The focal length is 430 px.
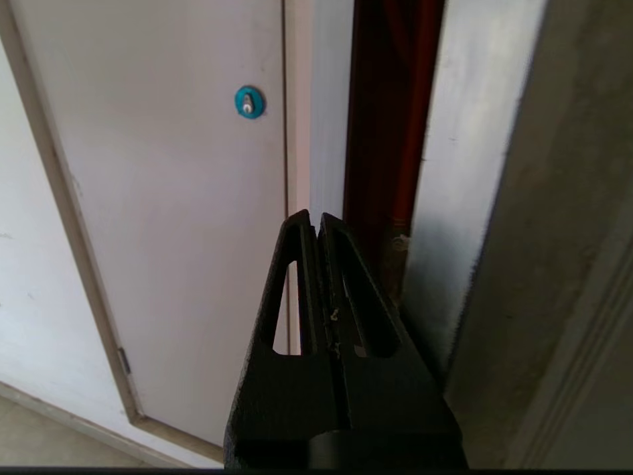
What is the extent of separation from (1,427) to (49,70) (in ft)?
4.54

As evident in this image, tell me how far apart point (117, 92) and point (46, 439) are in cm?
133.9

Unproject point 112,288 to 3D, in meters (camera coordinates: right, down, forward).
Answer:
(-0.510, 0.127, 1.051)

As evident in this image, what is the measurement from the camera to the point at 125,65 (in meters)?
0.72

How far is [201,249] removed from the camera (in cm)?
88.0

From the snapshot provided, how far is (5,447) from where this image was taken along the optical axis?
4.648 feet

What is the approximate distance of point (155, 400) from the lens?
4.142 ft

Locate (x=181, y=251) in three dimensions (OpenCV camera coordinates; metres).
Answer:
(-0.284, 0.029, 0.902)

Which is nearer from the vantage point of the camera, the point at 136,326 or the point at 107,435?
the point at 136,326

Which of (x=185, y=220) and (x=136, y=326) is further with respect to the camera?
(x=136, y=326)

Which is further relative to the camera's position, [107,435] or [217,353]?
[107,435]

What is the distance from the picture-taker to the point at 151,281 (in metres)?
0.98

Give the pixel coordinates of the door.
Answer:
(183,193)

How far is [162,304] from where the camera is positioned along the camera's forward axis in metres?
1.01

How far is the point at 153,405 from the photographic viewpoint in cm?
128.3

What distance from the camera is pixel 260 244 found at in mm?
823

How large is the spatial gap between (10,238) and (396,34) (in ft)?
3.50

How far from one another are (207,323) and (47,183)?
46.7 cm
